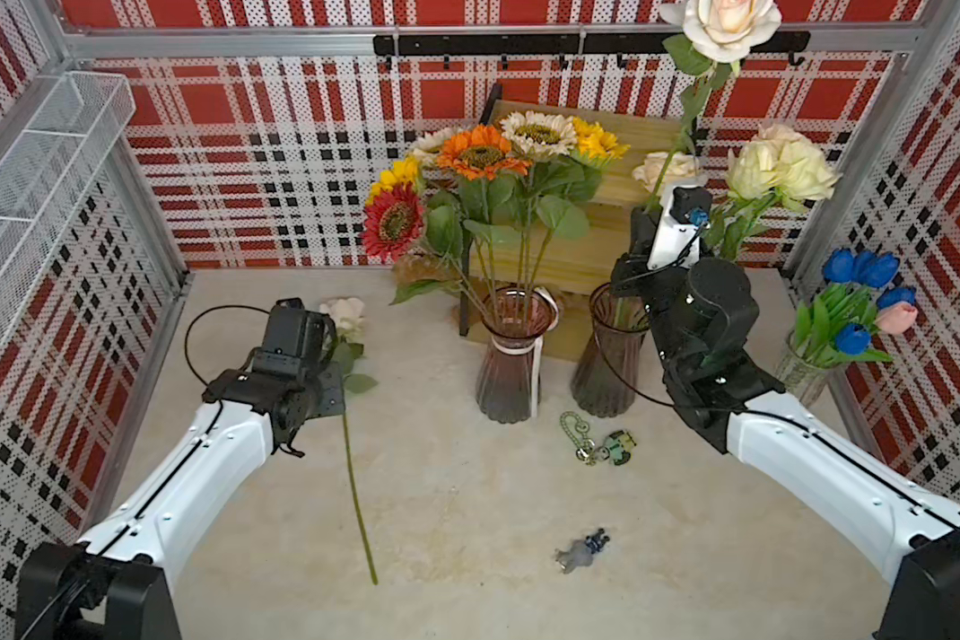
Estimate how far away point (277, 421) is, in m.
0.612
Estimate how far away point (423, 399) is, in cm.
105.4
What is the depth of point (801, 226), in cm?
120.3
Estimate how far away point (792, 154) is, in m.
0.727
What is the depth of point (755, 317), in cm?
58.0
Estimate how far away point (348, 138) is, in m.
1.074
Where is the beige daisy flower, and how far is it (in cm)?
(546, 139), 75.0 cm
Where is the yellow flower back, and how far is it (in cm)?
(406, 168), 75.4 cm
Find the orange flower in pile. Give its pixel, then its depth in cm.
(478, 155), 75.2 cm
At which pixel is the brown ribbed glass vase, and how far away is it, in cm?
(602, 386), 98.5 cm
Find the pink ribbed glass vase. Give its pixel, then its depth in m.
(518, 319), 0.942 m
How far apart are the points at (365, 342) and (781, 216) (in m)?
0.784
